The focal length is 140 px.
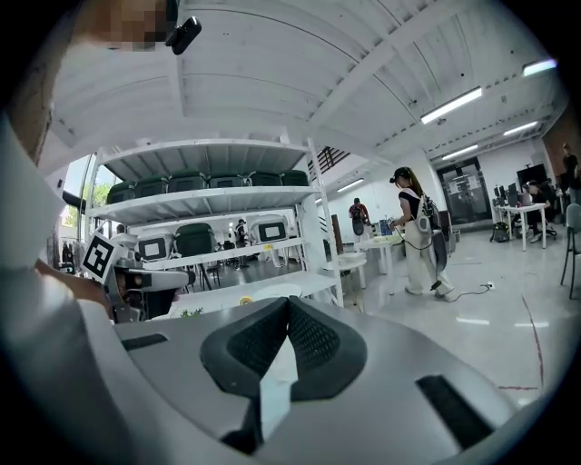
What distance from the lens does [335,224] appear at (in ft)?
14.400

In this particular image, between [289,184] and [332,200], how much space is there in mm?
4984

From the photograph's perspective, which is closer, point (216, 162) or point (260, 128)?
point (216, 162)

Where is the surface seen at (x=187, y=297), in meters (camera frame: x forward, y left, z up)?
(1.090, 1.032, -0.675)

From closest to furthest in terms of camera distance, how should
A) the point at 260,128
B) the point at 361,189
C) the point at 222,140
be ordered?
the point at 222,140 → the point at 260,128 → the point at 361,189

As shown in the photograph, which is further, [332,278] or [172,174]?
[332,278]

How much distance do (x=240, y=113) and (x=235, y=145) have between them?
45.24 inches

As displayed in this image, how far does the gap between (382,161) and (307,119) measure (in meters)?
2.621

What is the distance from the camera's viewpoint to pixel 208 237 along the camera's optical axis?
97.4cm

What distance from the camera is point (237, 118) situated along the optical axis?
60.43 inches

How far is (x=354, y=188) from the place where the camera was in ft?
16.178

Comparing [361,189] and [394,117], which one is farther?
[361,189]

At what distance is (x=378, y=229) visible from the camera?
12.874 feet

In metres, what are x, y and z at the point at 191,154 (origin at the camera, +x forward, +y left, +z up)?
(0.935, 0.858, 0.638)

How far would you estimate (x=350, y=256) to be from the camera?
145.0 cm

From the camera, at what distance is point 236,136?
247.5 cm

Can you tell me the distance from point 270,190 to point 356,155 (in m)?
3.833

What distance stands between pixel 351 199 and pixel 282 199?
15.031ft

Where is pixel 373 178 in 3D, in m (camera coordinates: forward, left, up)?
(4.256, -2.887, 1.797)

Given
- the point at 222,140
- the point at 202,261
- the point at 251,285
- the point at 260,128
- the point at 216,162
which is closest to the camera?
the point at 202,261

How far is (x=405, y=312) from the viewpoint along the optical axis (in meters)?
1.133

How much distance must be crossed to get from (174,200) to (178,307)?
2.897 ft

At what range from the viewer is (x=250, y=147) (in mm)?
1068
